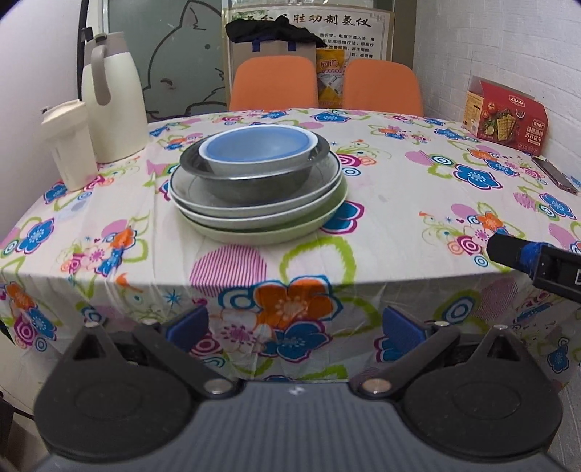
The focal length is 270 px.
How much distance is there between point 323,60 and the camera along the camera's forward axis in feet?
3.831

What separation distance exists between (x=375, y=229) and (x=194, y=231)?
16.4cm

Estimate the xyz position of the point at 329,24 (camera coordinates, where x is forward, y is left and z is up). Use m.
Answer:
(1.088, -0.157, 1.153)

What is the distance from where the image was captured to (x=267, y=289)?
18.8cm

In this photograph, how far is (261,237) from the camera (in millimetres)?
210

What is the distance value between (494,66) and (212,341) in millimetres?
1072

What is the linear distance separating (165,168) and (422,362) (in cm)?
39.6

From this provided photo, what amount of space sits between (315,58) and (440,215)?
1.193 meters

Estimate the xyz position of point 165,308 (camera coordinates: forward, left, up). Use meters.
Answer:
(0.193, 0.107, -0.054)

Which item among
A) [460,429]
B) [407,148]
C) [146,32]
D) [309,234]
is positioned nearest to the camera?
[460,429]

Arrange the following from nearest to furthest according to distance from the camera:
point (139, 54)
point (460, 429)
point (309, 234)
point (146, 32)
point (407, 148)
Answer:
point (460, 429)
point (309, 234)
point (407, 148)
point (146, 32)
point (139, 54)

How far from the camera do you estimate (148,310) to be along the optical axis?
7.66 inches

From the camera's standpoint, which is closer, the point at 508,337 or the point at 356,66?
the point at 508,337

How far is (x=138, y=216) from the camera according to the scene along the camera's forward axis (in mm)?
255

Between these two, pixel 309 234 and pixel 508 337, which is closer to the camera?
pixel 508 337

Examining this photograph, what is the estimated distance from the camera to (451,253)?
211 millimetres

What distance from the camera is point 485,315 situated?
0.699 feet

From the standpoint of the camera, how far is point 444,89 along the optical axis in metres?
0.951

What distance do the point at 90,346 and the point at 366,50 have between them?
5.319 feet

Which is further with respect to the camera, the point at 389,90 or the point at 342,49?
the point at 342,49

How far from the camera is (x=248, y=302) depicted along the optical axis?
7.58 inches

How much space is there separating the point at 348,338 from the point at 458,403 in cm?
17.1

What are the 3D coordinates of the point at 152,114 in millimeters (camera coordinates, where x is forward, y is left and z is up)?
(1399, 938, 809)
